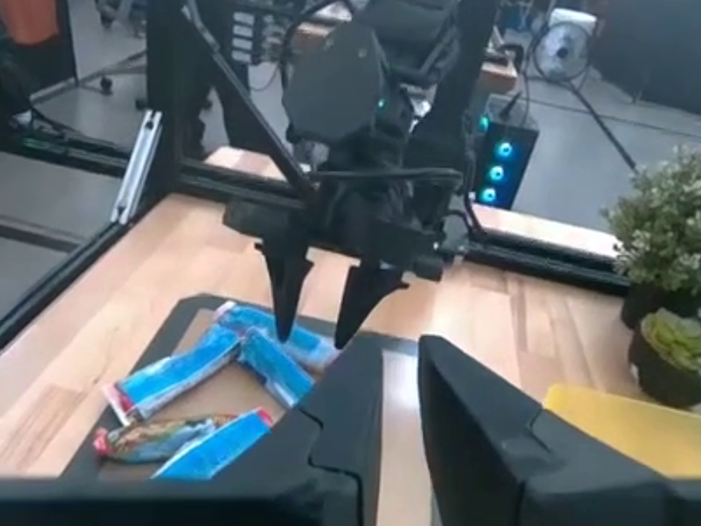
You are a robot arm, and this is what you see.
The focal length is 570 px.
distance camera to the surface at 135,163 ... 721 mm
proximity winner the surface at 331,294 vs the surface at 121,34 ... the surface at 331,294
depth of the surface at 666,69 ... 5046 mm
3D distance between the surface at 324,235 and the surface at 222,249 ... 292 mm
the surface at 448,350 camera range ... 95 mm
